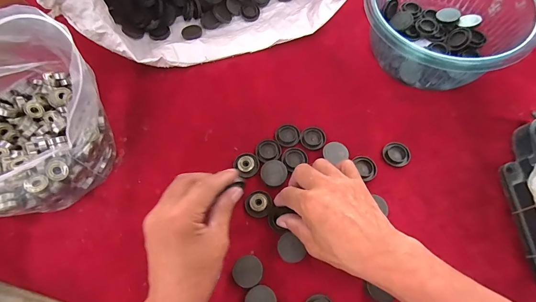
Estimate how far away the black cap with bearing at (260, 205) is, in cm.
36.7
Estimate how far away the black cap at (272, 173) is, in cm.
37.8
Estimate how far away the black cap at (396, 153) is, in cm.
38.5
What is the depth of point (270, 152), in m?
0.395
